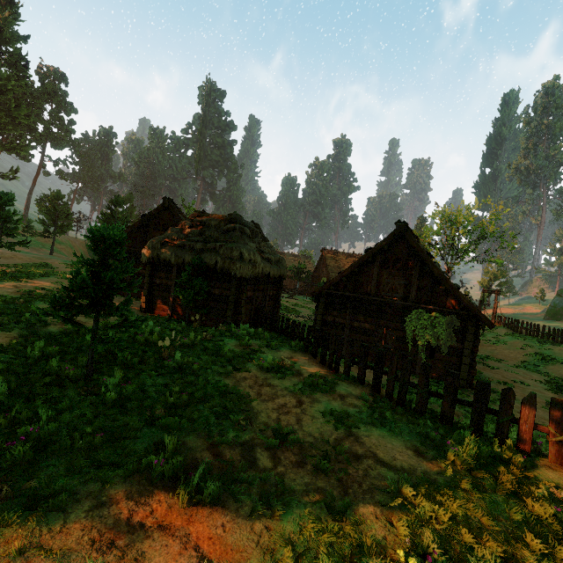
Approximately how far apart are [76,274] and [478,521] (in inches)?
315

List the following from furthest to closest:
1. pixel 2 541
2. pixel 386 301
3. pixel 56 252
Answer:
pixel 56 252 > pixel 386 301 > pixel 2 541

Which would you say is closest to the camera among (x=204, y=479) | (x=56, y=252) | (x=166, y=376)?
(x=204, y=479)

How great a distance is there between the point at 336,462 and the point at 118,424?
388cm

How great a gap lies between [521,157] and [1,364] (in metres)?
108

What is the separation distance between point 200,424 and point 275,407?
5.88 ft

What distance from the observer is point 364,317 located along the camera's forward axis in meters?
16.2

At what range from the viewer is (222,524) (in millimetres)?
3389

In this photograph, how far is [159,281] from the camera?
16250 millimetres

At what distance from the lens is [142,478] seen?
3916 mm

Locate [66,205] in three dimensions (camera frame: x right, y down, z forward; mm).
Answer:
(-29942, -10593, 39188)

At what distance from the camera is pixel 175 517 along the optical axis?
3393 millimetres

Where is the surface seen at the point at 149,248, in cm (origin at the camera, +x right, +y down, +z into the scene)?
(-730, -183, 1562)

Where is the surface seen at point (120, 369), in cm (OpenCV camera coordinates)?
(-408, 223, 711)

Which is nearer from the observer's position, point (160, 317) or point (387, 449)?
point (387, 449)

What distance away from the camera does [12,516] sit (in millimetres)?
3076

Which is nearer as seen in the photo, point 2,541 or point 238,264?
point 2,541

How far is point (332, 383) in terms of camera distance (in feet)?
26.6

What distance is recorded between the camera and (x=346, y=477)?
4418 mm

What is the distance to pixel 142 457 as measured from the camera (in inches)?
165

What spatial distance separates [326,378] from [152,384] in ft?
15.7

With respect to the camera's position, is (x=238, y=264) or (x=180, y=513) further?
(x=238, y=264)

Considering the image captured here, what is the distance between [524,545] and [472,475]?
1243 millimetres
